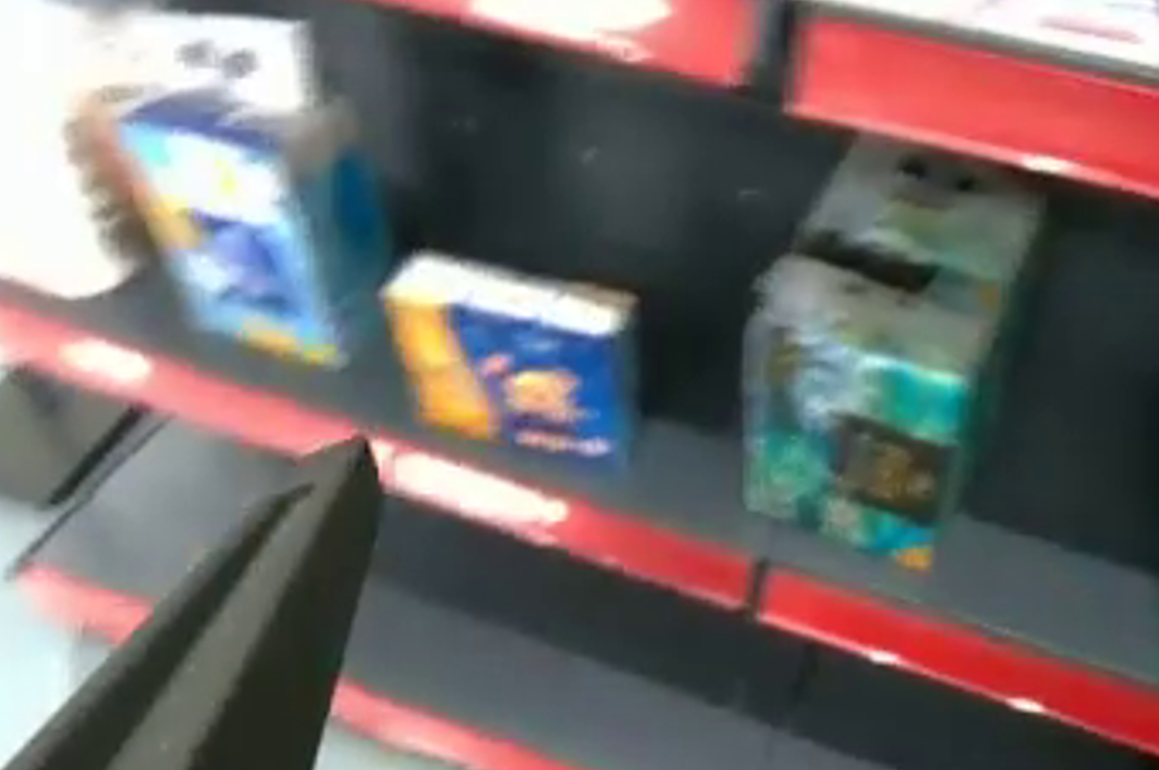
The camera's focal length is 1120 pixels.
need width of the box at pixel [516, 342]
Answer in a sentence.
The width of the box at pixel [516, 342] is 18.1cm.
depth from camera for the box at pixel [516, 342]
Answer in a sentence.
Along the camera's viewing axis, the box at pixel [516, 342] is 77.2cm out.
